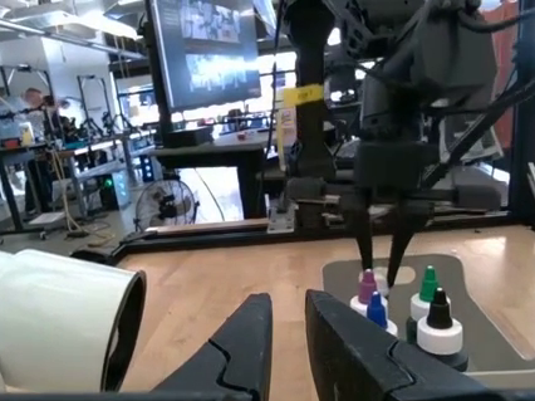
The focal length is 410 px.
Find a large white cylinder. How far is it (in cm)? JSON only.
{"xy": [38, 306], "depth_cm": 27.9}
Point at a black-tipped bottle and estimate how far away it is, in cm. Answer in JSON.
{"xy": [440, 332], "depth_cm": 26.9}
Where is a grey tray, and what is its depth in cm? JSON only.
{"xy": [515, 375], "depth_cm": 24.7}
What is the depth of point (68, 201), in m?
4.191
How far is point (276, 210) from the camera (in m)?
0.869
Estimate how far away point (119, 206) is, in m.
4.396
